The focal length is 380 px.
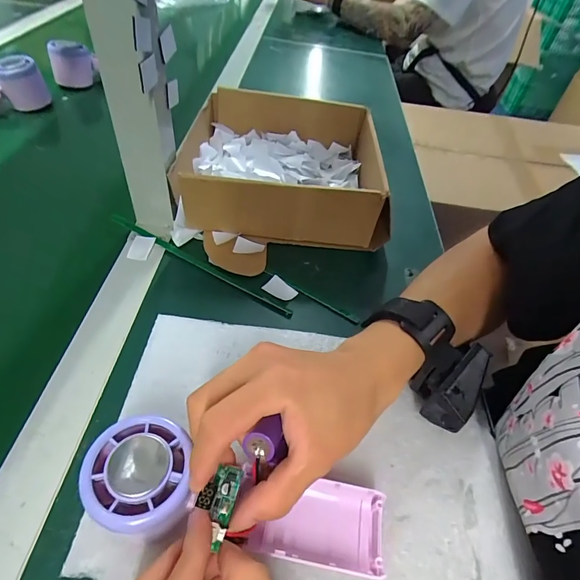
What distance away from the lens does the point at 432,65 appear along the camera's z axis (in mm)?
1124

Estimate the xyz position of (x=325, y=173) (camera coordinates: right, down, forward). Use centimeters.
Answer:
(4.6, -14.7, 48.5)

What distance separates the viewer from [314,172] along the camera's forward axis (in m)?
0.482

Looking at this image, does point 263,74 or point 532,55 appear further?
point 532,55

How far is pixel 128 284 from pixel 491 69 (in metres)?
1.282

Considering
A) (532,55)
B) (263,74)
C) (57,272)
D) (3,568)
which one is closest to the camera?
(3,568)

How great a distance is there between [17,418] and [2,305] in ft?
0.724

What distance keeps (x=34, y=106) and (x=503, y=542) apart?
721 mm

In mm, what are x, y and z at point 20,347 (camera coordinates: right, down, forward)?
(-519, 110, 735)

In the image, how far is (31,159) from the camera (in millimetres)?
620

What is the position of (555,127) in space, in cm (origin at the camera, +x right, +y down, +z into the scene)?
(62.1, -38.0, 89.4)

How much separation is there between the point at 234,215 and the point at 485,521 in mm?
320

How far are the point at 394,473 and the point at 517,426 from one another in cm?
8.5

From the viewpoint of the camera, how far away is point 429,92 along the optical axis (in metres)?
1.134

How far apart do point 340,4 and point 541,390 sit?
3.543 ft

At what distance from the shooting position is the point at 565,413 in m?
0.203

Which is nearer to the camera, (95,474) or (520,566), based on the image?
(95,474)

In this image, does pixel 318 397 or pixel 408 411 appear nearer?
pixel 318 397

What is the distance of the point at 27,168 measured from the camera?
627mm

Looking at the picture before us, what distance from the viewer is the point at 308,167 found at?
1.585 ft

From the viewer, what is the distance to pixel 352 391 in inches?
8.61

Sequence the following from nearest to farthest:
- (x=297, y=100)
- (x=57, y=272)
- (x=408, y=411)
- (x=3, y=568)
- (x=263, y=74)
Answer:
(x=3, y=568) < (x=408, y=411) < (x=297, y=100) < (x=57, y=272) < (x=263, y=74)

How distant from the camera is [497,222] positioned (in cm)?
34.2
